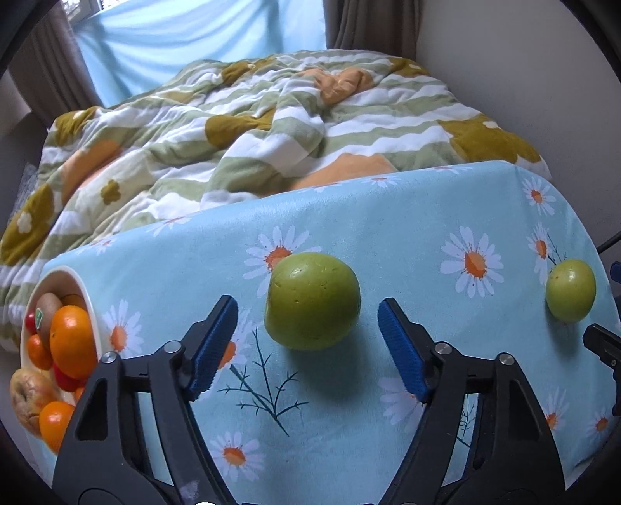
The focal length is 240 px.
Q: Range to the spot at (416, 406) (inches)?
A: 4.3 in
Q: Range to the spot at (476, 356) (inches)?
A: 4.6 in
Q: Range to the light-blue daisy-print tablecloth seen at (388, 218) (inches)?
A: 6.9 in
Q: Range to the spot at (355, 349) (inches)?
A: 5.2 in
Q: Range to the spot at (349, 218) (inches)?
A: 7.0 in
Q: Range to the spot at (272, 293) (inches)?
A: 4.2 in
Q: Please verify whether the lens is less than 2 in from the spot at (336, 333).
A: no
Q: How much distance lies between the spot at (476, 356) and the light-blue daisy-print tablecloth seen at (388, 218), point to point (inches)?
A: 4.9 in
